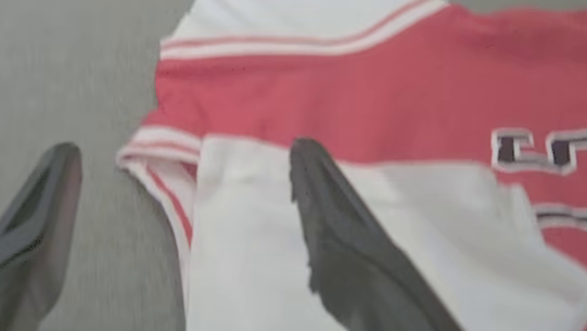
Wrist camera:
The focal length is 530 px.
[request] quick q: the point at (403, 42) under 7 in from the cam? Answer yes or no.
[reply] no
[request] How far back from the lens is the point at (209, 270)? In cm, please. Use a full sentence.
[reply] In this image, the depth of the point at (209, 270) is roughly 17.4 cm.
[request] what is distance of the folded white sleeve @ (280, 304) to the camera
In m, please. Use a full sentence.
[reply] The folded white sleeve @ (280, 304) lies at roughly 0.169 m from the camera.
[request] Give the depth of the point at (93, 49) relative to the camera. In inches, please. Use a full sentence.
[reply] The depth of the point at (93, 49) is 10.6 in.
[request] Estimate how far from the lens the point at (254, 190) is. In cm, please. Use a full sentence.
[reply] The camera sees the point at (254, 190) at a depth of 19.7 cm.
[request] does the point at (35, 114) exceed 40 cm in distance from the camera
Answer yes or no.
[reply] no
